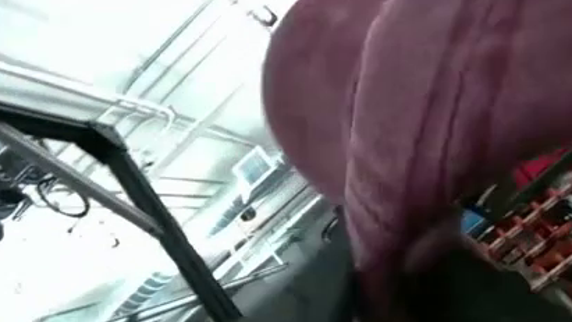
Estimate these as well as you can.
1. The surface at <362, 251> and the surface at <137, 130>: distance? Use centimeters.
Around 327.2 centimeters.
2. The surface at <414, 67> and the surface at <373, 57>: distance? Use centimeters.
Around 0.9 centimeters.
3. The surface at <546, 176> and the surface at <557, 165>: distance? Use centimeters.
Around 7.8 centimeters.
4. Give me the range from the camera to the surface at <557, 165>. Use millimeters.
2062 millimeters, roughly.
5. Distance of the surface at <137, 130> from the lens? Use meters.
Around 3.196 meters.
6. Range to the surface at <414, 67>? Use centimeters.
About 8.8 centimeters.
